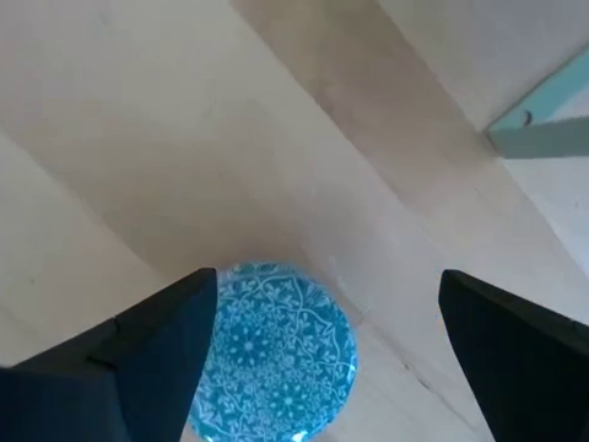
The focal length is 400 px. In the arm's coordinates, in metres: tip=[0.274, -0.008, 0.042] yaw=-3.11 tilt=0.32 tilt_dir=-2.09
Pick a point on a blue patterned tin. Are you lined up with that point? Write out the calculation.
Blue patterned tin: pixel (279, 350)
Going straight down, the gripper lands at: (299, 252)
Offset right in the picture ≈ -0.015 m
Offset up in the picture ≈ -0.020 m
Picture right, in the arm's axes = (cos(yaw), sin(yaw)) = (cos(-3.11), sin(-3.11)) = (-1.000, -0.032)
Picture up, in the arm's axes = (-sin(yaw), cos(yaw)) = (0.032, -1.000)
Move = offset right * picture right + offset up * picture up = -0.015 * (-1.000, -0.032) + (-0.020) * (0.032, -1.000) = (0.014, 0.020) m
Goal = tip + move = (0.274, -0.008) + (0.014, 0.020) = (0.288, 0.012) m
Distance to move = sqrt(0.014^2 + 0.020^2) = 0.024 m
Lined up (within 0.02 m)? 0.024 >= 0.02, so no
